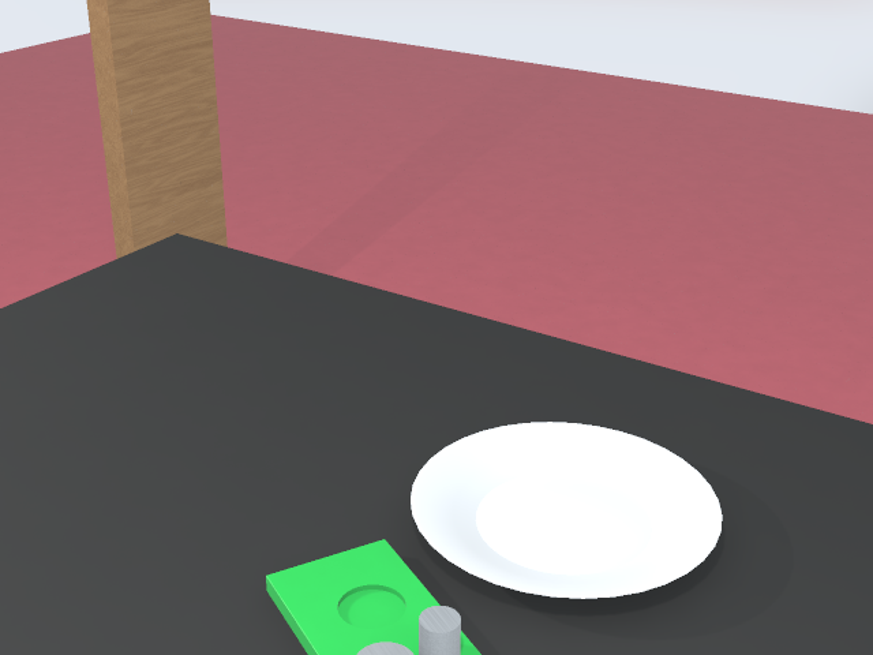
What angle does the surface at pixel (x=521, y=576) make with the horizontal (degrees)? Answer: approximately 22 deg
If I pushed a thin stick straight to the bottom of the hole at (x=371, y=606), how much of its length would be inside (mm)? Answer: approximately 4 millimeters
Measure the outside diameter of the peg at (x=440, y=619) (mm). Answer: approximately 25 millimeters
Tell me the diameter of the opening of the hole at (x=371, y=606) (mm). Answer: approximately 44 millimeters
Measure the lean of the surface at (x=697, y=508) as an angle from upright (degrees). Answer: approximately 67 deg
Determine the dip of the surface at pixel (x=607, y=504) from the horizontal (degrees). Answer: approximately 0 deg
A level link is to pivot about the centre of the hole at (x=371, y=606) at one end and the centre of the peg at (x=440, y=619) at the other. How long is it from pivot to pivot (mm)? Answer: approximately 62 millimeters
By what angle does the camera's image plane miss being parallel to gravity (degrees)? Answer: approximately 26 deg
